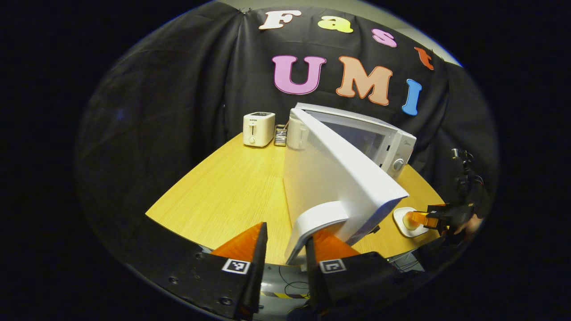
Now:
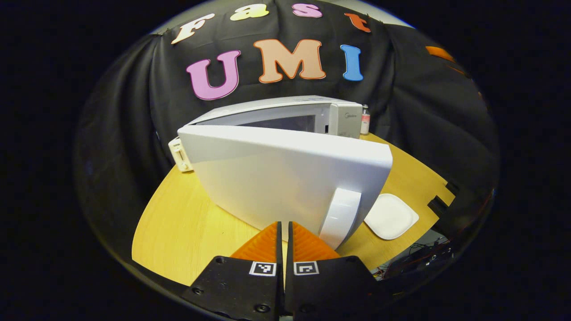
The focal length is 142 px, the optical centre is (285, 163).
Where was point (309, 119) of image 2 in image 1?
[378, 137]
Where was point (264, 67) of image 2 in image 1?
[343, 82]
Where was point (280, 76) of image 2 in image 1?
[353, 93]
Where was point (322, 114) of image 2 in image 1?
[389, 136]
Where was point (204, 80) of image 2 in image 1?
[286, 74]
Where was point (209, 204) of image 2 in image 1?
[275, 178]
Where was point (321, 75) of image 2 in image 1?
[385, 102]
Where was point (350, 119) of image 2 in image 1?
[406, 146]
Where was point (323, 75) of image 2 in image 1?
[386, 102]
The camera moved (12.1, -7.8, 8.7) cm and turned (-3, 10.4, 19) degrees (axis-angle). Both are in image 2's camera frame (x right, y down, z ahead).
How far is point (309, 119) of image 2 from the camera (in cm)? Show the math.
In image 1: (378, 137)
Lens distortion: too large to triangulate
Depth ≈ 33.3 cm
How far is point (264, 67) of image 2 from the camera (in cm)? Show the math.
In image 1: (343, 82)
Lens distortion: too large to triangulate
Depth ≈ 54.3 cm
